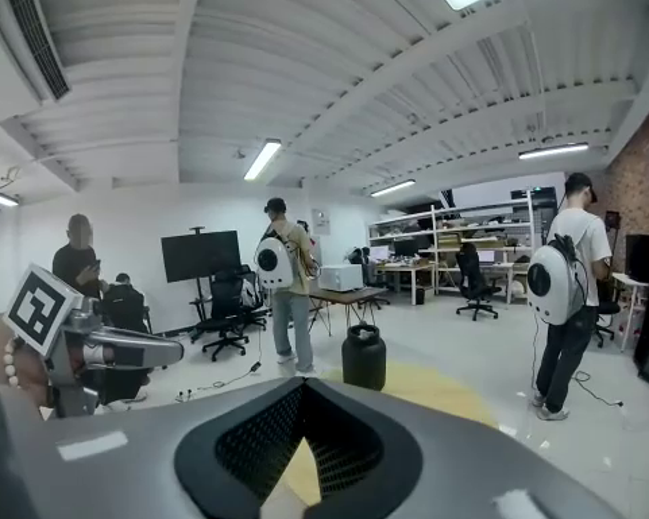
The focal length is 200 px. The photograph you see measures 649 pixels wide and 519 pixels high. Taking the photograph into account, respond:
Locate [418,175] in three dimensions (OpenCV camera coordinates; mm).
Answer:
(2338, -2105, 4766)

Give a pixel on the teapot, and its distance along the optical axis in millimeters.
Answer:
(362, 359), 509 millimeters

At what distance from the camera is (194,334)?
2782 millimetres

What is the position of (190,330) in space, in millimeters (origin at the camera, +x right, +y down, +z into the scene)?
(-2380, 1230, 3040)

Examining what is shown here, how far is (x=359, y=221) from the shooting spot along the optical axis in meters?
5.450

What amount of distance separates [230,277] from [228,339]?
0.959 m

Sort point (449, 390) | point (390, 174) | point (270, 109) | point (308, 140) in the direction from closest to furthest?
point (449, 390), point (270, 109), point (308, 140), point (390, 174)

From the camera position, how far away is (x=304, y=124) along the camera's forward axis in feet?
8.508

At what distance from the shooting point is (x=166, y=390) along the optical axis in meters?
1.435

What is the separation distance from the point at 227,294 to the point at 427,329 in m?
2.860

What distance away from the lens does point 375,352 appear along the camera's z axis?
1.678 ft

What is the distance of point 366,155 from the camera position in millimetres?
3743

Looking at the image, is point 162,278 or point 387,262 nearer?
point 162,278

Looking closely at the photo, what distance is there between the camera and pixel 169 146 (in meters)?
2.156

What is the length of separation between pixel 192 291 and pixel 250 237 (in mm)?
1502

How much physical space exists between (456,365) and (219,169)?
454.2 cm

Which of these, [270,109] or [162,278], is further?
[162,278]

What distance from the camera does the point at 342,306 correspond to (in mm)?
4034
